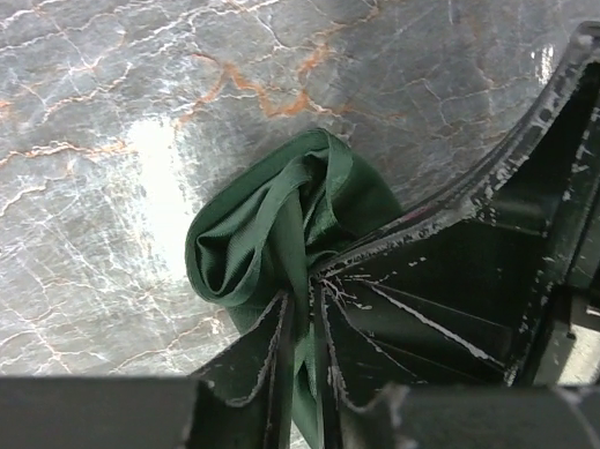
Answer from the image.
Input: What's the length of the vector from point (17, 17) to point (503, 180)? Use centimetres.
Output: approximately 15 centimetres
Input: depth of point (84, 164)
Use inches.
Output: approximately 6 inches
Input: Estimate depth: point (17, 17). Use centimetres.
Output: approximately 14 centimetres
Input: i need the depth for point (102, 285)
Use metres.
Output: approximately 0.17 metres
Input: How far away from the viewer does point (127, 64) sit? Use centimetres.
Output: approximately 15 centimetres
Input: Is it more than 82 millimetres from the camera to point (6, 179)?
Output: yes
